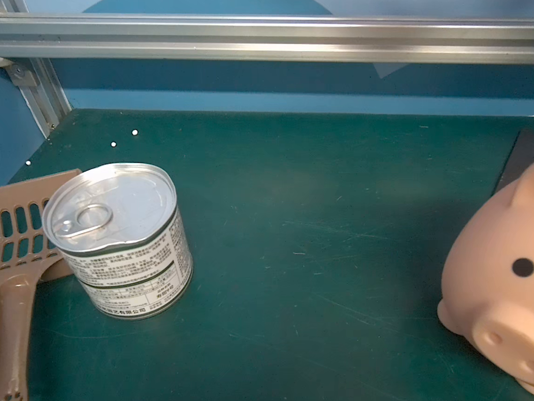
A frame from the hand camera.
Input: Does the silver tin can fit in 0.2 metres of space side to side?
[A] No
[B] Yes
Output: [B]
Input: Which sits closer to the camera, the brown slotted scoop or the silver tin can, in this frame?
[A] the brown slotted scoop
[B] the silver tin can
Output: [B]
